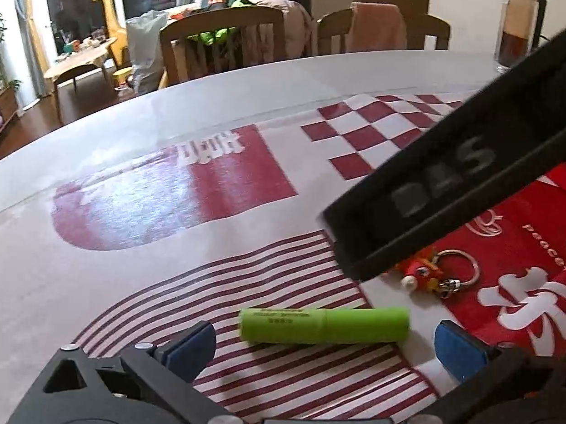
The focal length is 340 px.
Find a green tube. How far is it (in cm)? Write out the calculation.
Pixel: (324, 326)
Edges: (239, 326), (409, 325)
Apparent size = √((409 - 239)² + (326 - 325)²) = 170 px
Physical size ≈ 8.0 cm
Distance from the camera = focal length × physical size / apparent size = 340 × 8.0 / 170 = 16.0 cm
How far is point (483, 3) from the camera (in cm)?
77.7
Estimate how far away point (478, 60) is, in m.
0.560
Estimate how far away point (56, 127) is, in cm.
221.8
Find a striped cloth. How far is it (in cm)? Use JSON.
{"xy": [284, 376], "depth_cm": 15.0}
